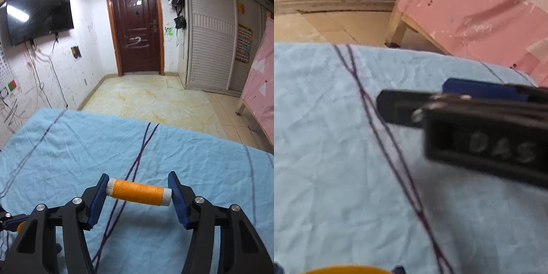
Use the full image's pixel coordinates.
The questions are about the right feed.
Need to know how much deeper the spot at pixel (373, 17) is than the spot at pixel (347, 50). Round it.
The spot at pixel (373, 17) is farther from the camera than the spot at pixel (347, 50) by 201 cm.
How far away from the viewer does the spot at pixel (482, 139) sit? Round it.
The depth of the spot at pixel (482, 139) is 10 cm.
Find the distance between the spot at pixel (293, 22) and the camera. Round it.
The spot at pixel (293, 22) has a depth from the camera of 187 cm.
